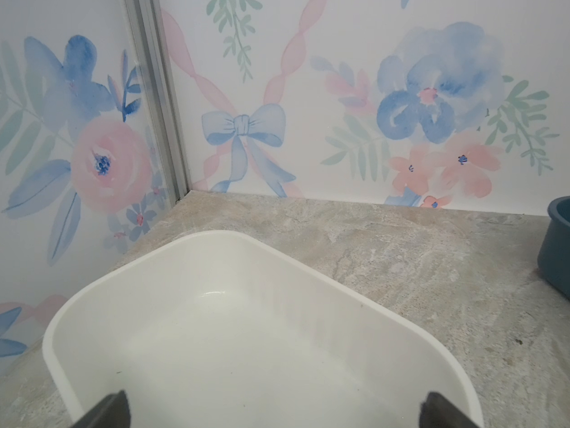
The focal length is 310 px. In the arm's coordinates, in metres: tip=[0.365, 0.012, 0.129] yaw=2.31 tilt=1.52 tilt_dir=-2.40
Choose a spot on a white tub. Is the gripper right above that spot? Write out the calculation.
White tub: at (276, 377)
Spot straight below the gripper: below the image
Gap right in the image ≈ -0.002 m
Gap up in the image ≈ 0.098 m
Image right, in the arm's axes = (cos(yaw), sin(yaw)) = (cos(2.31), sin(2.31)) = (-0.674, 0.739)
Image up, in the arm's axes = (-sin(yaw), cos(yaw)) = (-0.739, -0.674)
Move = gap right * image right + gap up * image up = -0.002 * (-0.674, 0.739) + 0.098 * (-0.739, -0.674) = (-0.071, -0.068) m
Goal = tip + move = (0.365, 0.012) + (-0.071, -0.068) = (0.294, -0.056) m
Length of the move = sqrt((-0.071)^2 + (-0.068)^2) = 0.098 m
Lined up (within 0.02 m)? 0.098 >= 0.02, so no
